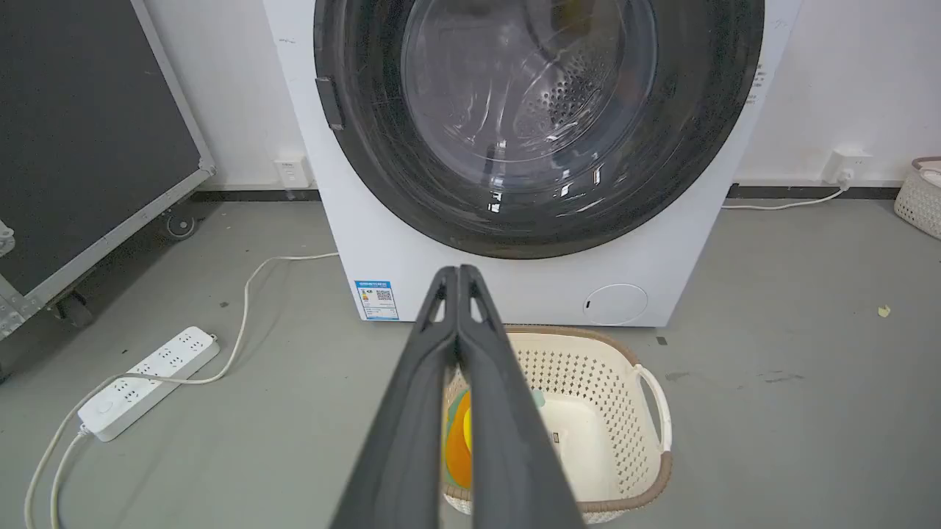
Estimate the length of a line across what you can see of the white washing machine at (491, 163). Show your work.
True span ≈ 60.1 cm
Edge pixels: (311, 163), (738, 163)
Span in pixels = 738 - 311 = 427 px
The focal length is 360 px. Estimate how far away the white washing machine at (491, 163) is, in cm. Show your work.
Distance from the camera = focal length · true span / span in pixels = 360 · 60.1 / 427 = 50.7 cm
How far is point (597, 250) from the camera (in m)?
0.581
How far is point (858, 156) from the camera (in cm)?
93.3
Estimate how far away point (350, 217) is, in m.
0.579
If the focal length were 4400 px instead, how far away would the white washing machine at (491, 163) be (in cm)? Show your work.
Distance from the camera = focal length · true span / span in pixels = 4400 · 60.1 / 427 = 619.3 cm
